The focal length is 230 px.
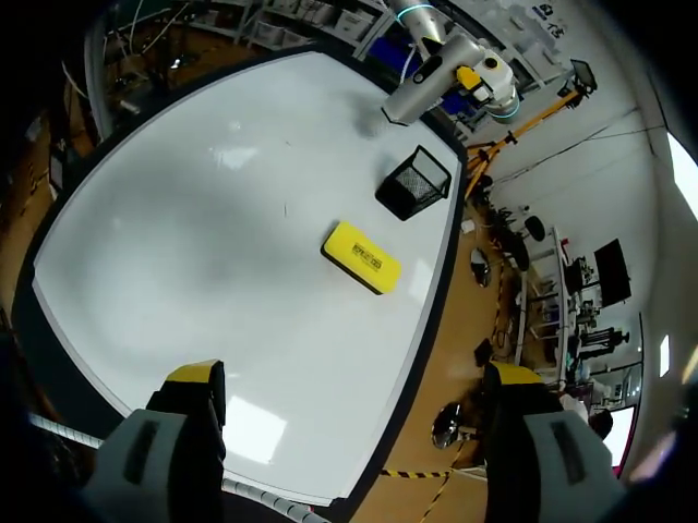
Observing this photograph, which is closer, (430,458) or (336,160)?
(336,160)

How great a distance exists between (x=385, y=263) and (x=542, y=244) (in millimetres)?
3261

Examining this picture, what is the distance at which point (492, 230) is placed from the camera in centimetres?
222.8

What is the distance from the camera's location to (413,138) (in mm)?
511

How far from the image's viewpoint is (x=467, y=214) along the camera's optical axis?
207.9cm

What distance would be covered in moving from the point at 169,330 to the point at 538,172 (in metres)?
2.988

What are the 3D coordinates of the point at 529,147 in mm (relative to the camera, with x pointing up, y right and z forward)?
(1254, 1840, 1648)

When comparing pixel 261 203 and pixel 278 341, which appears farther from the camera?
pixel 261 203

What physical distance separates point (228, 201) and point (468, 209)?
7.720 feet

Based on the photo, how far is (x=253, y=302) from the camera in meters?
0.242

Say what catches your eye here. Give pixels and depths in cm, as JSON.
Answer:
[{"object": "eraser", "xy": [360, 256], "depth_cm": 29.6}]

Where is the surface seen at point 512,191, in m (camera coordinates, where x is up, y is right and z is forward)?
(0.901, 1.877, 2.166)

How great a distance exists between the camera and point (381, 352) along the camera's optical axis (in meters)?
0.301

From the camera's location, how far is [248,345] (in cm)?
22.4

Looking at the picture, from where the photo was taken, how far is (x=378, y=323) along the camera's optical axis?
0.313 m

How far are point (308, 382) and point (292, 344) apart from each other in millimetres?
50

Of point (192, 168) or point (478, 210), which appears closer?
point (192, 168)

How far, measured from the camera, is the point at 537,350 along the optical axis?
2.304 meters
